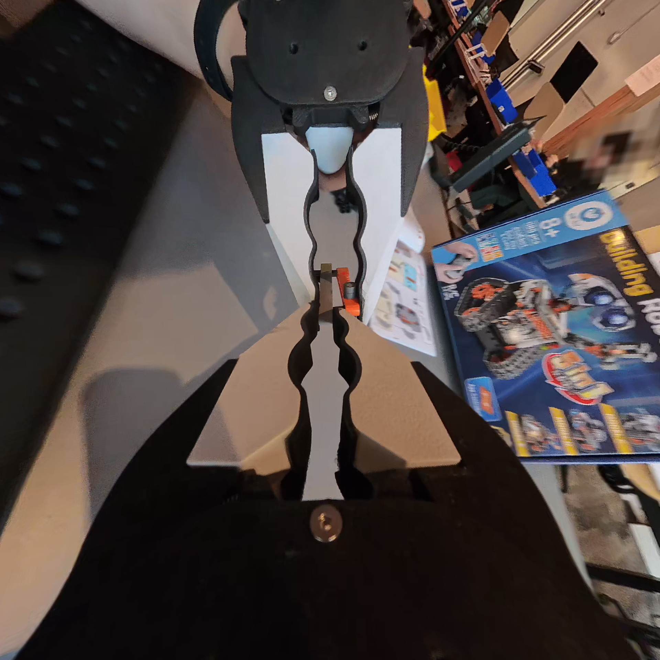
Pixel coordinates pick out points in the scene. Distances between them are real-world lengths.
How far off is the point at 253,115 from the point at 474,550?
0.173m

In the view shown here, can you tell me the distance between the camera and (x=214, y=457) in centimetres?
6.5

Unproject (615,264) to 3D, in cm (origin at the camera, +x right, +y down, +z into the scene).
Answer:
(33.6, -7.7, 32.6)

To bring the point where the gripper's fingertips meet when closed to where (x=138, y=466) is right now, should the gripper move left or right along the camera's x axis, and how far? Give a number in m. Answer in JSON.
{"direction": "left", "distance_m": 0.042}

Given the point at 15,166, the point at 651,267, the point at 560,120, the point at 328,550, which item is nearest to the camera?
the point at 328,550

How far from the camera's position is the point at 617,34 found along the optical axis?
14.504ft

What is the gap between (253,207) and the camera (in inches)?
10.99

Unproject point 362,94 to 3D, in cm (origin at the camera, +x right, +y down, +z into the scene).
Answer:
(1.5, -10.8, 12.7)

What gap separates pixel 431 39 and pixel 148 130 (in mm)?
5028

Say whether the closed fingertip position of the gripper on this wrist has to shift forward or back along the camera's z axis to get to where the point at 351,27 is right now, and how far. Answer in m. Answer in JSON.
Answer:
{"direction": "back", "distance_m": 0.033}

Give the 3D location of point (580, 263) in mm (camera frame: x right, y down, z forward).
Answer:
(311, -83, 344)

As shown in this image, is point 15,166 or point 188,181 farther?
point 188,181

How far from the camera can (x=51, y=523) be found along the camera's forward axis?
0.425 feet

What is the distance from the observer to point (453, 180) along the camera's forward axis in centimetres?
74.4

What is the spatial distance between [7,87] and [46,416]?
195 millimetres

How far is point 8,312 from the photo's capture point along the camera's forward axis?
0.428 feet

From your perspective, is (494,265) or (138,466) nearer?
(138,466)

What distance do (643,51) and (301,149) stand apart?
7.406m

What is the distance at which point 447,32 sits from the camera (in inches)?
126.63

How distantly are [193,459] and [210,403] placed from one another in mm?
17

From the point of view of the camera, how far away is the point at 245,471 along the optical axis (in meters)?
0.063

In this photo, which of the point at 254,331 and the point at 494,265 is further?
the point at 494,265

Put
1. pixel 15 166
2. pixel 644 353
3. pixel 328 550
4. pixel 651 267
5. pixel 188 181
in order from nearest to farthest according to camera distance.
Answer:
pixel 328 550, pixel 15 166, pixel 188 181, pixel 644 353, pixel 651 267

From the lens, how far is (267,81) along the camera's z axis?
0.409ft

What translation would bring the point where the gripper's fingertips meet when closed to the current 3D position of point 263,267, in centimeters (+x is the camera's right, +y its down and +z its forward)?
(-6.1, -4.5, 10.6)

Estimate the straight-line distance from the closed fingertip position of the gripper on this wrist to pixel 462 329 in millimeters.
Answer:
299

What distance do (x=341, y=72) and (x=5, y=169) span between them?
183 millimetres
